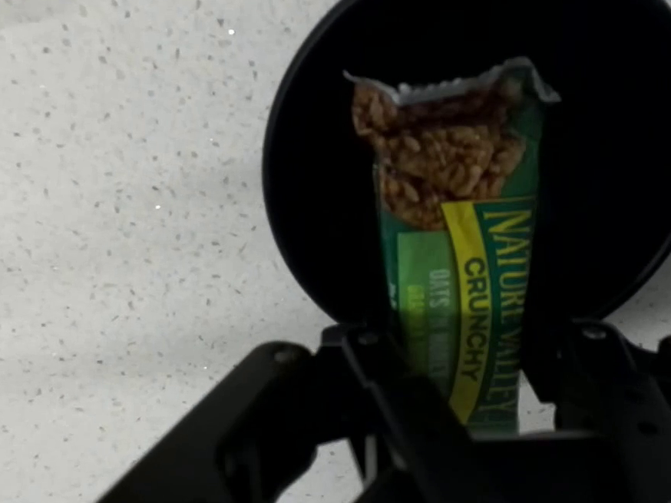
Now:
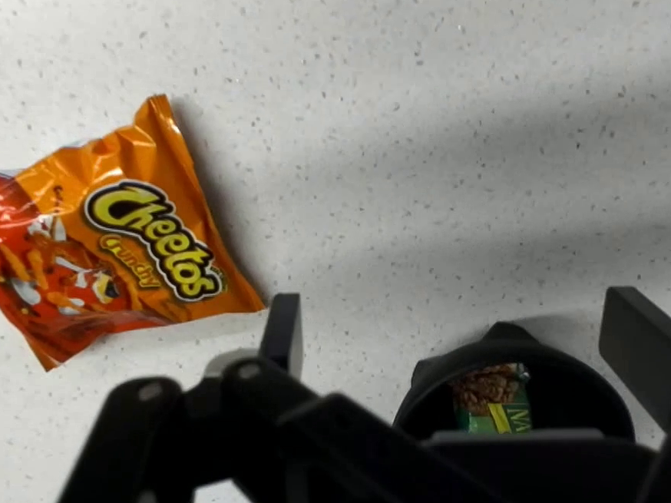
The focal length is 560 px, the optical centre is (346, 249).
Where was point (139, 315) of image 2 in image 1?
out of view
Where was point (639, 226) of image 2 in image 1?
out of view
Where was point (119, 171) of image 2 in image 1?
out of view
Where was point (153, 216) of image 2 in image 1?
out of view
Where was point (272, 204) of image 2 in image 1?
out of view
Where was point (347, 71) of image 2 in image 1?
out of view
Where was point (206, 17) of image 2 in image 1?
out of view
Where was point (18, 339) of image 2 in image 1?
out of view
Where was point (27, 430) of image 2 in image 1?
out of view
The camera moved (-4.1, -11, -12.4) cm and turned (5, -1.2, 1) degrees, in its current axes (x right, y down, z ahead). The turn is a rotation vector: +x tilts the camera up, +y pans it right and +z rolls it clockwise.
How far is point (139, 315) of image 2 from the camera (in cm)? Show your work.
In image 1: out of view, so can't triangulate
Depth by eye: about 29.7 cm
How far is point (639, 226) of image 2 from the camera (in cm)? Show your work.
In image 1: out of view, so can't triangulate
Depth by eye: about 29.8 cm
